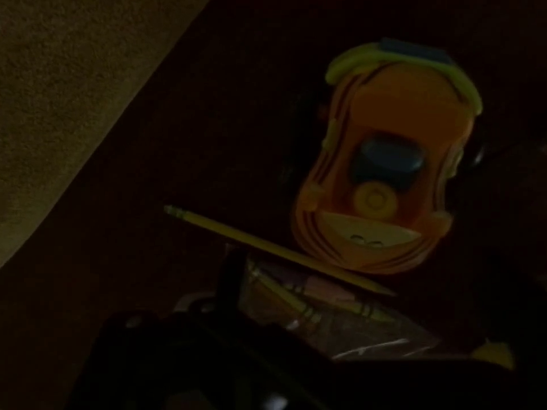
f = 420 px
Prompt: Find the distance between pixel 127,242 and the camera. Answer in a sentence.
Response: The depth of pixel 127,242 is 31.5 centimeters.

Prompt: How far into the scene is pixel 372,177, counting from the camera? Answer in a sentence.
Response: The estimated depth of pixel 372,177 from the camera is 19.1 centimeters.

Prompt: Estimate how far from the lens pixel 337,86 is. Answer in a sentence.
Response: The depth of pixel 337,86 is 19.2 centimeters.

Prompt: What's the range from the camera to pixel 323,199? Answer in a sentence.
Response: Pixel 323,199 has a depth from the camera of 19.5 centimeters.

Prompt: From this vantage point, how far off is pixel 76,120? Answer in a sentence.
Response: The distance between the lens and pixel 76,120 is 25.8 centimeters.

Prompt: Is it more than 40 centimeters from the camera to pixel 188,74? (Y/N)
Response: N.

Prompt: Judging from the image, how far is pixel 78,121 from pixel 337,86? Answer in a sentence.
Response: Measured in 3D, the distance from pixel 78,121 to pixel 337,86 is 16.2 centimeters.

Prompt: Depth to pixel 78,121, please. Answer in a sentence.
Response: The camera depth at pixel 78,121 is 25.8 centimeters.

